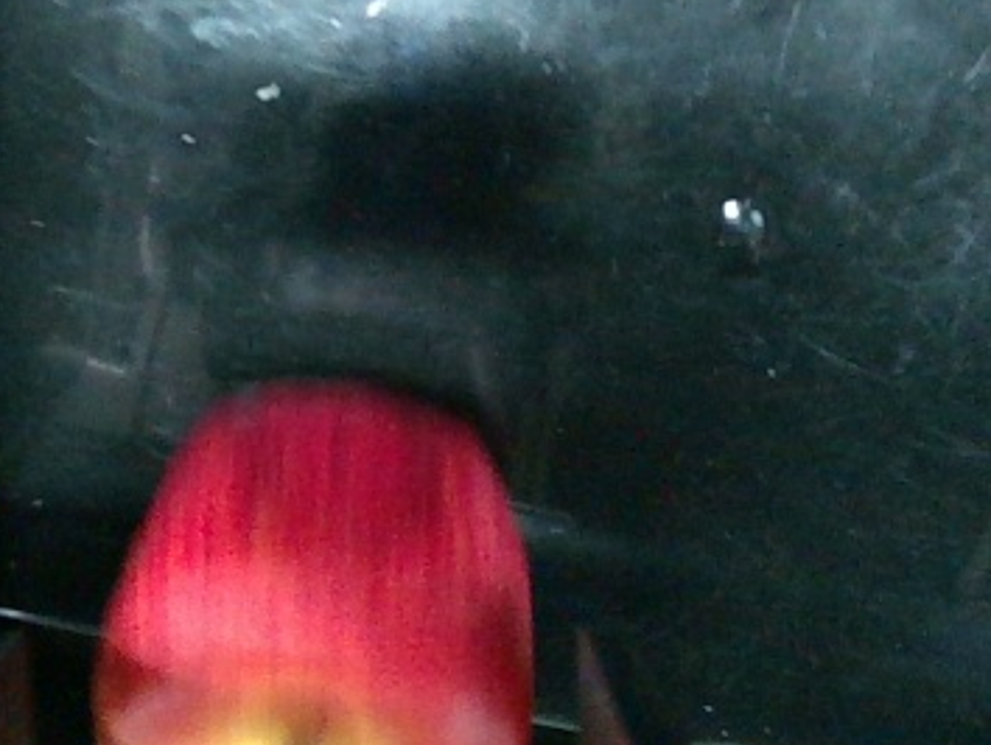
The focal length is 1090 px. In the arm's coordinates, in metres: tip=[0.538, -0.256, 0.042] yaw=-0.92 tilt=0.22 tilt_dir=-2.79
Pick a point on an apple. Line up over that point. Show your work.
Apple: pixel (309, 648)
Where the gripper would land: (307, 666)
Gap right in the image ≈ 0.004 m
Gap up in the image ≈ 0.018 m
Image right, in the arm's axes = (cos(yaw), sin(yaw)) = (cos(-0.92), sin(-0.92)) = (0.606, -0.796)
Image up, in the arm's axes = (-sin(yaw), cos(yaw)) = (0.796, 0.606)
Move = gap right × image right + gap up × image up = 0.004 × (0.606, -0.796) + 0.018 × (0.796, 0.606) = (0.017, 0.008) m
Target = tip + move = (0.538, -0.256) + (0.017, 0.008) = (0.555, -0.248) m
Length of the move = √(0.017² + 0.008²) = 0.019 m
Lined up before the move (within 0.02 m)? 0.019 < 0.02, so yes
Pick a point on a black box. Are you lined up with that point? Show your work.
Black box: pixel (732, 130)
Where the gripper would land: (307, 666)
Gap right in the image ≈ 0.070 m
Gap up in the image ≈ 0.072 m
Image right, in the arm's axes = (cos(yaw), sin(yaw)) = (cos(-0.92), sin(-0.92)) = (0.606, -0.796)
Image up, in the arm's axes = (-sin(yaw), cos(yaw)) = (0.796, 0.606)
Move = gap right × image right + gap up × image up = 0.070 × (0.606, -0.796) + 0.072 × (0.796, 0.606) = (0.100, -0.012) m
Target = tip + move = (0.538, -0.256) + (0.100, -0.012) = (0.638, -0.268) m
Length of the move = √(0.100² + (-0.012)²) = 0.101 m
Lined up (within 0.02 m)? 0.101 ≥ 0.02, so no
